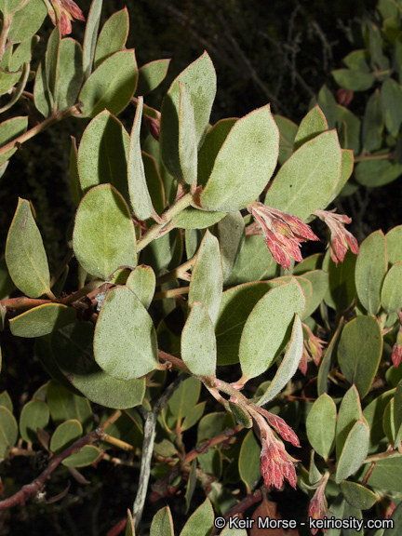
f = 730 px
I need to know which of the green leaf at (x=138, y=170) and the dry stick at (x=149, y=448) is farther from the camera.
The dry stick is more distant.

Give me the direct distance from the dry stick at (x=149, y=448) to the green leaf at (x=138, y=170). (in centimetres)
Around 10.3 centimetres, point to point.

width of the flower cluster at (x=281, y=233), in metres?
It's about 0.013 metres across.

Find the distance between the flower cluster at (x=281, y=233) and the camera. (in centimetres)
Maybe 22.3 centimetres.

